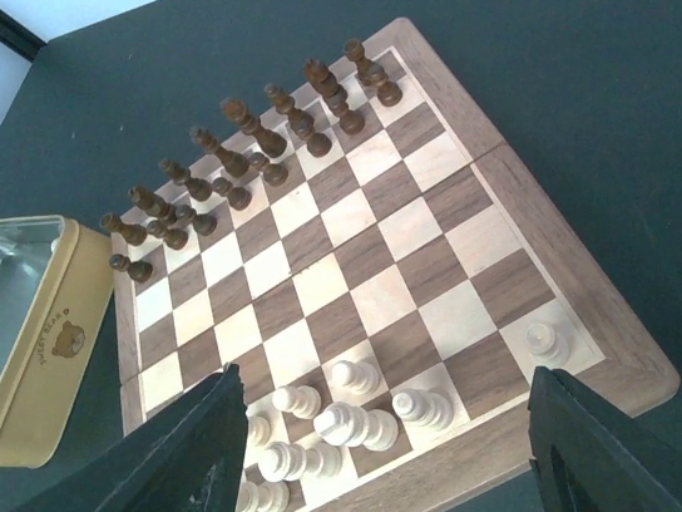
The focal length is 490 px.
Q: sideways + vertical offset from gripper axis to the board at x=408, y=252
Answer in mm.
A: It's 13mm right and 58mm down.
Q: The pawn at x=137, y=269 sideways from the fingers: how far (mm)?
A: Just about 176mm left.
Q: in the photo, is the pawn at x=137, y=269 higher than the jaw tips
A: Yes.
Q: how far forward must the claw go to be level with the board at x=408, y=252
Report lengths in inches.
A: About 6.4in, forward only.
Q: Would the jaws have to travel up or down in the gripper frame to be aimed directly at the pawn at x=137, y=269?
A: Move the gripper down.
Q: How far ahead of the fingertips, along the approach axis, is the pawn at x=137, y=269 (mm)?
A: Looks like 225mm.
